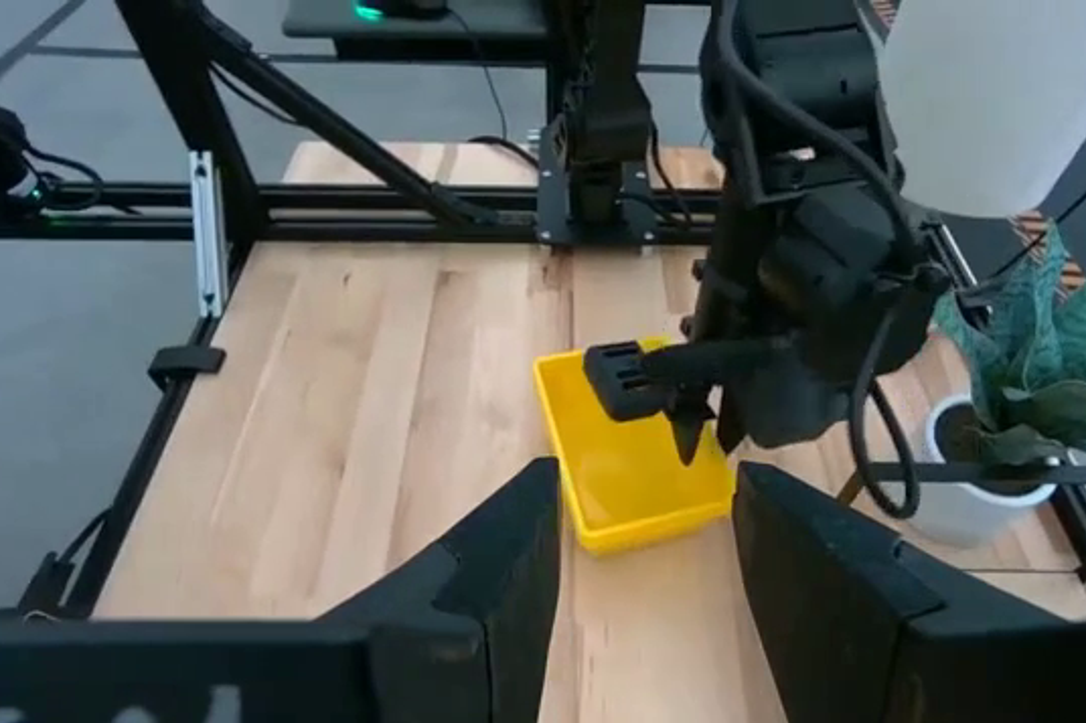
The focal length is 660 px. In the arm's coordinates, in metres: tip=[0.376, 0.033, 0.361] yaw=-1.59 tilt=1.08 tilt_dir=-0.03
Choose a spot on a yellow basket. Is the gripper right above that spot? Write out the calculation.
Yellow basket: pixel (641, 497)
Where the gripper would land: below the image
Error right in the image: about 0.037 m
Error up in the image: about 0.209 m
Image right, in the arm's axes = (cos(yaw), sin(yaw)) = (cos(-1.59), sin(-1.59)) = (-0.019, -1.000)
Image up, in the arm's axes = (-sin(yaw), cos(yaw)) = (1.000, -0.019)
Move = error right * image right + error up * image up = 0.037 * (-0.019, -1.000) + 0.209 * (1.000, -0.019) = (0.208, -0.041) m
Goal = tip + move = (0.376, 0.033) + (0.208, -0.041) = (0.584, -0.008) m
Length of the move = sqrt(0.208^2 + (-0.041)^2) = 0.212 m
Lined up (within 0.02 m)? 0.212 >= 0.02, so no
